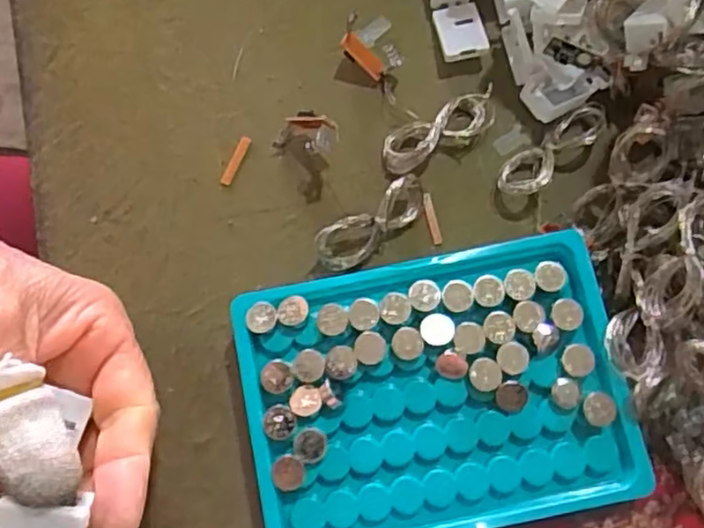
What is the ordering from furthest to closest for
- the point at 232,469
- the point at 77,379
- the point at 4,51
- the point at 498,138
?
the point at 4,51 → the point at 498,138 → the point at 232,469 → the point at 77,379

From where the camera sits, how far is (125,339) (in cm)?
22.4

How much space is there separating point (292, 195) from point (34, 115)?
114mm

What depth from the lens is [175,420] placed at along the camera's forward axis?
25.3 centimetres

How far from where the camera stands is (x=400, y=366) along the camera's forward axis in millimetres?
238

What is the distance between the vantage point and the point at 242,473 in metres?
0.25

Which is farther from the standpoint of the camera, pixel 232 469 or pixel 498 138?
pixel 498 138

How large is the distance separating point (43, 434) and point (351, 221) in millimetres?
128

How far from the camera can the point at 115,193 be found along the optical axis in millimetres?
271

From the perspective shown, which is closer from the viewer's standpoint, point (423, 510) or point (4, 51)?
point (423, 510)

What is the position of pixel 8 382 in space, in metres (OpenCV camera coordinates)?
(-0.099, 0.034, 0.191)

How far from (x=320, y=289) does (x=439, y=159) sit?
80 millimetres

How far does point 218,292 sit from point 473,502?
0.12m

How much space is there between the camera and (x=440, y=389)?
0.23m

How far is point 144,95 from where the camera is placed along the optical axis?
0.28 m

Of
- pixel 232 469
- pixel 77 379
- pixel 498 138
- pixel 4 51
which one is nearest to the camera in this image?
pixel 77 379

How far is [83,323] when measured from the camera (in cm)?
22.1

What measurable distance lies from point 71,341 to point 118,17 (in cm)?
14.9

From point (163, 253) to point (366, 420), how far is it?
0.11 m

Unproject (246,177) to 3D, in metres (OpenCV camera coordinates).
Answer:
(-0.044, -0.036, 0.273)

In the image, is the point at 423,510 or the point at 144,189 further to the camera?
the point at 144,189

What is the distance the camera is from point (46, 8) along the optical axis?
0.29m

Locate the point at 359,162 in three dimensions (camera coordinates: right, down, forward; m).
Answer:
(0.003, -0.042, 0.273)
